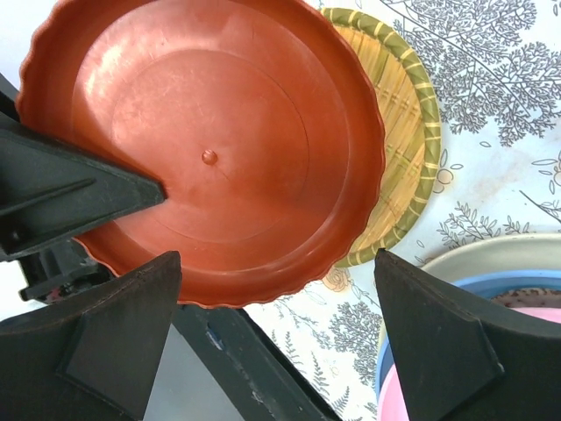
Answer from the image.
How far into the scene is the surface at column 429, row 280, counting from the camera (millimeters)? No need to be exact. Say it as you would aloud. one hundred five millimetres
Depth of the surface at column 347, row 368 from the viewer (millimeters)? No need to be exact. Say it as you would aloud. two hundred ninety-four millimetres
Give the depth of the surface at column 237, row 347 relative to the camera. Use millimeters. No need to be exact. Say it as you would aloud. three hundred ninety-seven millimetres
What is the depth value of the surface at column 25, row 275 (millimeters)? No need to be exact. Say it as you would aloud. three hundred forty-eight millimetres
